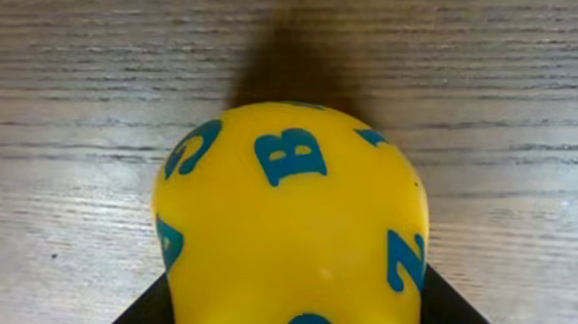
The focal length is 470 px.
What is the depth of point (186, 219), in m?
0.077
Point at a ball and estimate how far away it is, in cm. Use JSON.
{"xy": [291, 213], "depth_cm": 7.2}
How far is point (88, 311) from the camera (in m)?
0.165
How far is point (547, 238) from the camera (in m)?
0.125
